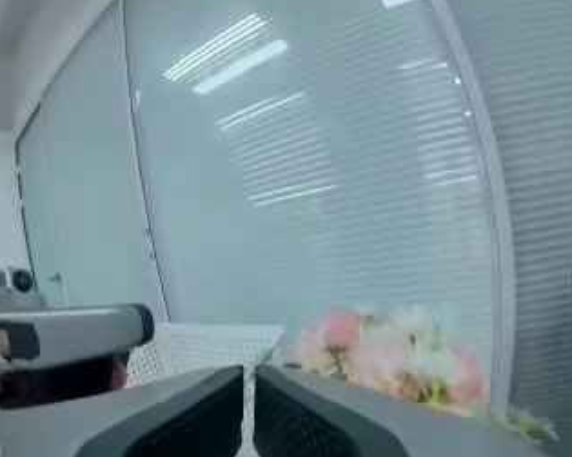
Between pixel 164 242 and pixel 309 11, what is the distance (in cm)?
92.8

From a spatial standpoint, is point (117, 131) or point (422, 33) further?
point (117, 131)

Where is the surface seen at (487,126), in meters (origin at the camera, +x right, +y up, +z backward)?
(0.438, 0.221, -0.515)

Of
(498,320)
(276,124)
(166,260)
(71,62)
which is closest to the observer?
(498,320)

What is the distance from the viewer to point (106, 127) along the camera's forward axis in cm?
111.0

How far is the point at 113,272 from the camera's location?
1193 mm

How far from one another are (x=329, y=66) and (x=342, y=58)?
0.125ft

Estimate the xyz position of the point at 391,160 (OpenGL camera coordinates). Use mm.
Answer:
(254, 163, -637)

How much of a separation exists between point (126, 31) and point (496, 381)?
1.869m

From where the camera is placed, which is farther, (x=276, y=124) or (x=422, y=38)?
(x=276, y=124)

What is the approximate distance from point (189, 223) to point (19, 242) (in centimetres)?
233.7

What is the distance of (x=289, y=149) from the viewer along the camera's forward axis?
29.53 inches

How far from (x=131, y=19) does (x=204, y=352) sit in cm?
144.0

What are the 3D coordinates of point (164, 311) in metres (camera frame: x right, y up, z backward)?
(-0.505, -0.347, -1.046)

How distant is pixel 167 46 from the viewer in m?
0.906

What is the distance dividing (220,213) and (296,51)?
1.769 ft

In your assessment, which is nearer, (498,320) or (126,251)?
(498,320)

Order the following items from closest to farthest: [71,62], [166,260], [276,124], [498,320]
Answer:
[498,320] → [276,124] → [166,260] → [71,62]

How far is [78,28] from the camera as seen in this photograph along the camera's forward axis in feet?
3.889

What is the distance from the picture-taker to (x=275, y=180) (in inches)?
30.70

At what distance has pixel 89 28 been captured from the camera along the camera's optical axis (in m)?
1.127

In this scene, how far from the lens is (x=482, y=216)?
1.831ft

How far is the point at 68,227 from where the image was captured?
4.592ft
